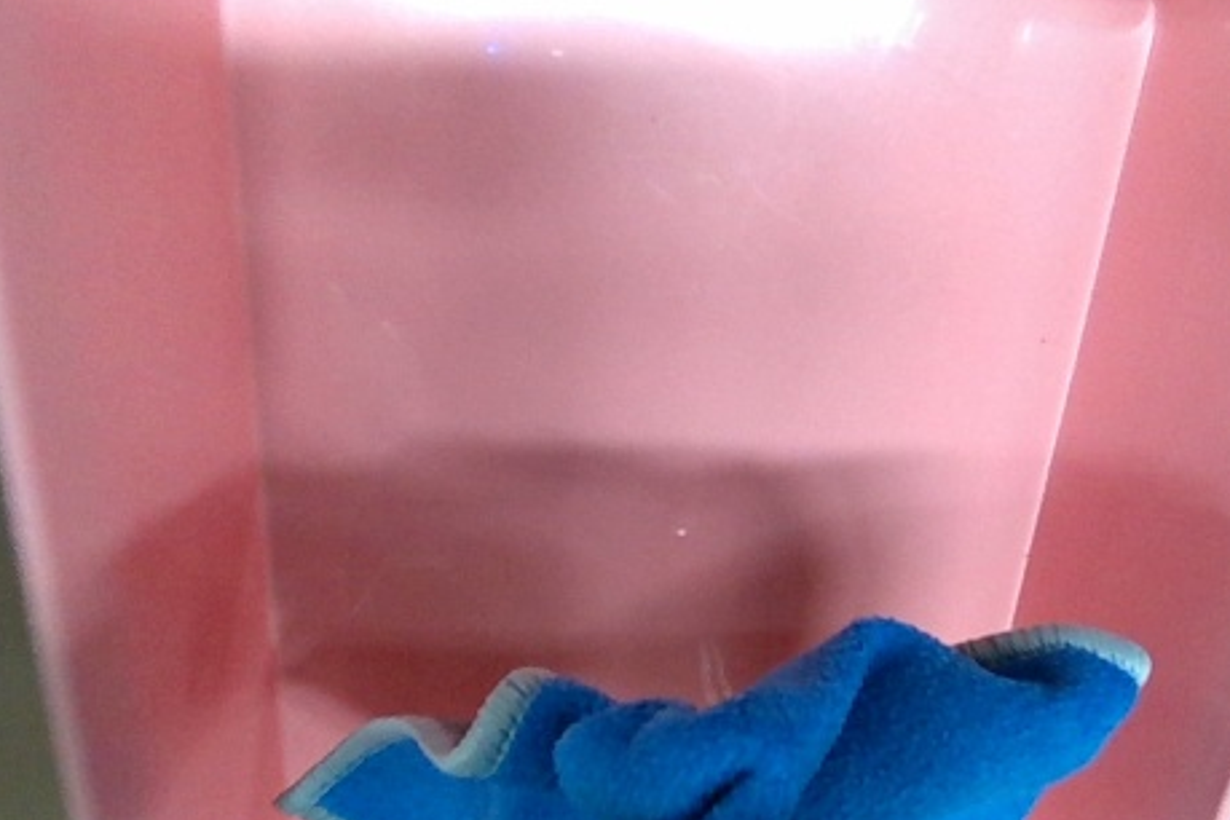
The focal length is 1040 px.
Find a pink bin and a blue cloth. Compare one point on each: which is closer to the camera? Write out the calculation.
Pink bin: at (628, 258), depth ≈ 26.1 cm
Blue cloth: at (872, 778), depth ≈ 14.5 cm
Comparison: 14.5 < 26.1
Closer: blue cloth
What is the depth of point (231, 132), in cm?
22.9
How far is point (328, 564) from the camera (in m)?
0.278
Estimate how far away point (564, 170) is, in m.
0.248
